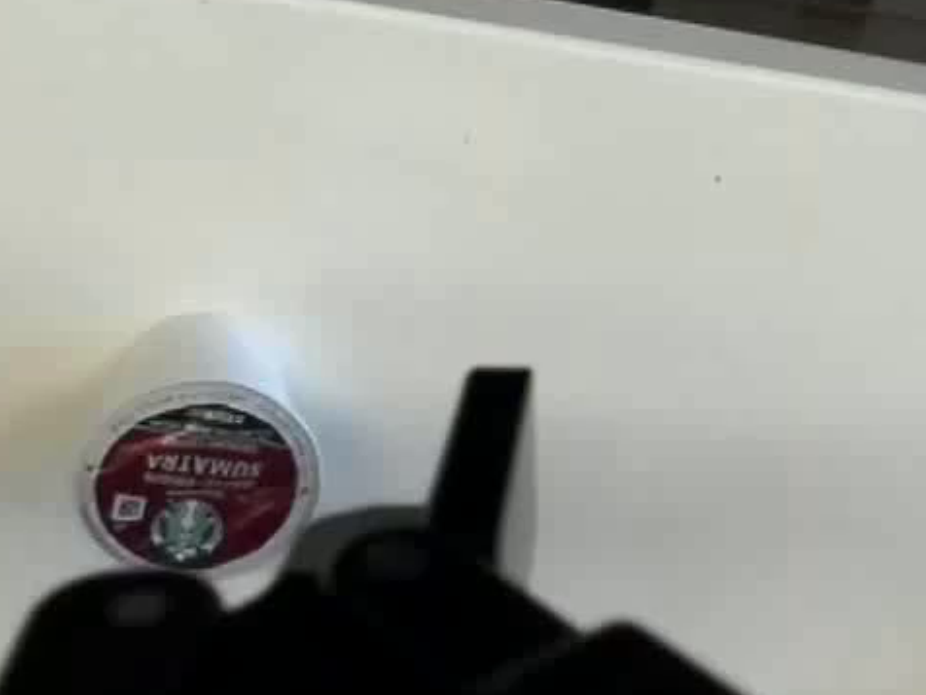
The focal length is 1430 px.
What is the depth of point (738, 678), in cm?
42.1
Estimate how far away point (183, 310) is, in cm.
33.6
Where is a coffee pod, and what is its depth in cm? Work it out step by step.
Position in the image: (203, 472)
Edges: (106, 414), (316, 491)
Span in pixels = sqrt((316 - 106)^2 + (491 - 414)^2) = 224 px
Real span: about 4.8 cm
Depth = focal length * real span / span in pixels = 1430 * 4.8 / 224 = 30.6 cm
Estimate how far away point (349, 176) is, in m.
0.33
